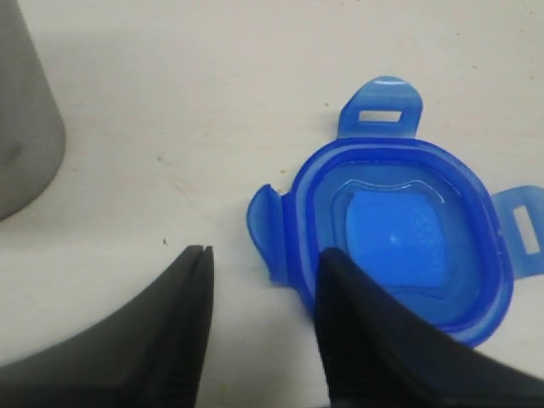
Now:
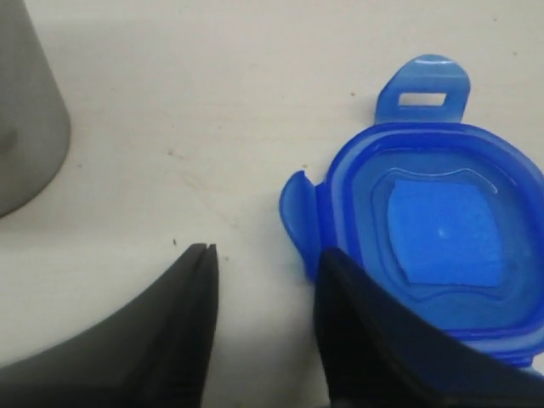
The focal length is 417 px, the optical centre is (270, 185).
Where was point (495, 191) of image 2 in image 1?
[442, 201]
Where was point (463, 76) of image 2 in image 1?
[416, 95]
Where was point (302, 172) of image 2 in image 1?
[269, 185]
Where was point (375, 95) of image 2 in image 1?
[338, 111]
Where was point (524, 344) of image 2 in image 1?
[462, 339]
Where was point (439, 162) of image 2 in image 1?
[393, 174]
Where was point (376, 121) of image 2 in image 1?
[338, 136]
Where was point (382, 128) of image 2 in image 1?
[344, 143]
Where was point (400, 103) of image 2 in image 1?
[360, 119]
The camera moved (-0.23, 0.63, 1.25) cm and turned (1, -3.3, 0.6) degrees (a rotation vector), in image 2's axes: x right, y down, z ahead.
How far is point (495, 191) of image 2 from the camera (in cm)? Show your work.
In image 1: (442, 201)
Lens distortion: small
Corrected for the turn = (442, 201) rotated by (-1, 3.3, -0.6) degrees = (471, 207)
Parallax in x = 471 - 495 = -24 px
Pixels from centre = 471 - 270 = 201 px
Depth = (focal length × move right - pixels from centre × move ahead) / parallax = (417 × (-0.23) - 201 × 1.25) / (-24) = (-95.91 - 251.25) / (-24) = -347.16 / (-24) = 14.5 cm
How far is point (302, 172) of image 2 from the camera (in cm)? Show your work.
In image 1: (269, 185)
Lens distortion: small
Corrected for the turn = (269, 185) rotated by (-1, 3.3, -0.6) degrees = (293, 192)
Parallax in y = 192 - 172 = 20 px
Pixels from centre = 192 - 185 = 7 px
Depth = (focal length × move down - pixels from centre × move ahead) / parallax = (417 × 0.63 - 7 × 1.25) / 20 = (262.71 - 8.75) / 20 = 253.96 / 20 = 12.7 cm
